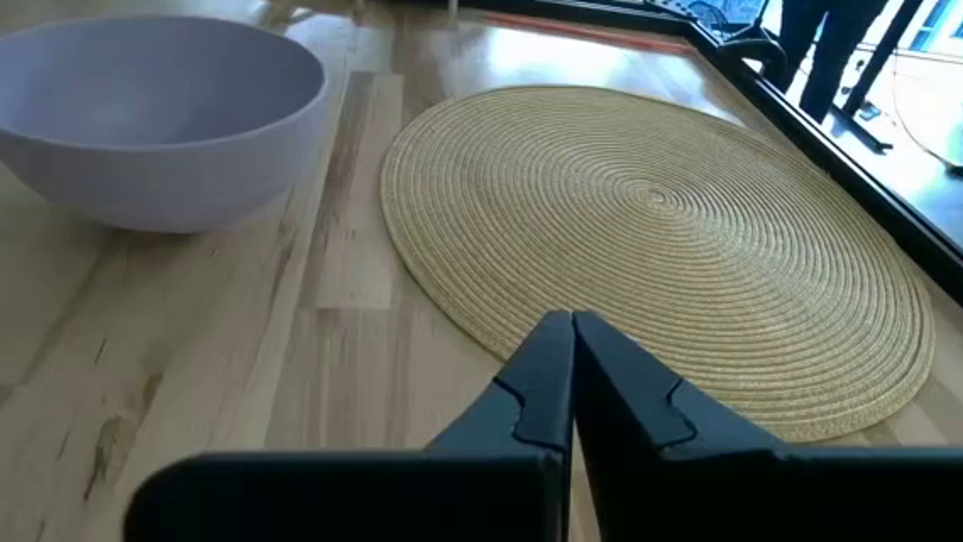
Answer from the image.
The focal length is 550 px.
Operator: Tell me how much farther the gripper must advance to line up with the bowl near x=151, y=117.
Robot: The bowl near x=151, y=117: 8.1 in.
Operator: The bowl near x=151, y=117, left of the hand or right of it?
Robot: Left, judging by the image.
